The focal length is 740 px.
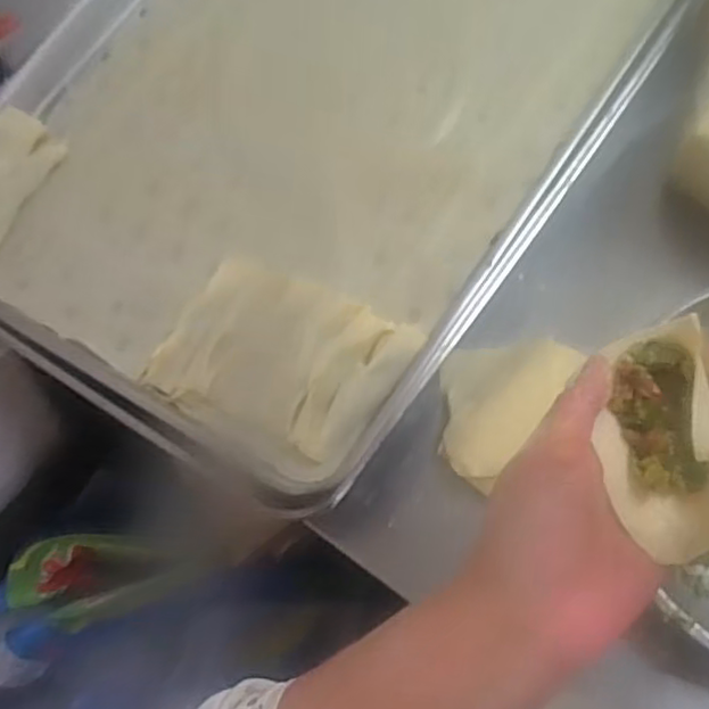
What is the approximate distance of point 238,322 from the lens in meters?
0.513

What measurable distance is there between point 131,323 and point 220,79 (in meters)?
0.220

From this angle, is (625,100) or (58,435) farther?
(58,435)

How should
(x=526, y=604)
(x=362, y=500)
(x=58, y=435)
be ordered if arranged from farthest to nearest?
(x=58, y=435) → (x=362, y=500) → (x=526, y=604)

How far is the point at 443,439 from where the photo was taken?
1.632 ft

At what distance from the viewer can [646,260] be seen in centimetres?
58.2

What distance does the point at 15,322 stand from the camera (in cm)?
57.7

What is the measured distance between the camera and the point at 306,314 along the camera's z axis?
505 mm

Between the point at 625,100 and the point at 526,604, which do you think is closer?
the point at 526,604

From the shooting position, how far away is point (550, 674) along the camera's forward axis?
0.261 metres

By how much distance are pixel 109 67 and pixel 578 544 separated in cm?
58.3

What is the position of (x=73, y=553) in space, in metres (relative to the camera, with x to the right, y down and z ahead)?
(-0.221, 0.170, 0.693)

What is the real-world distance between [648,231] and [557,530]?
401mm

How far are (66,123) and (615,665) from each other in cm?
57.9

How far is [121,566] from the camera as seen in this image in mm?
711

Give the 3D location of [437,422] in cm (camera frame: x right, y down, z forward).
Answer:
(6.1, 4.8, 50.5)

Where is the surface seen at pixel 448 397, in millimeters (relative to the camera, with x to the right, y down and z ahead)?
(70, 31, 511)

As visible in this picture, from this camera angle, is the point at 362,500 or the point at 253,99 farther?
the point at 253,99

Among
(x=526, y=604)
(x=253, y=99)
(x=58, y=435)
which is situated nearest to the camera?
(x=526, y=604)

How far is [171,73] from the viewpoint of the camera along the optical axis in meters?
0.665

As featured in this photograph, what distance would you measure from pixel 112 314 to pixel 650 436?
1.324ft

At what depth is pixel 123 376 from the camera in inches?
21.17

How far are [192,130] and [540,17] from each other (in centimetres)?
28.6
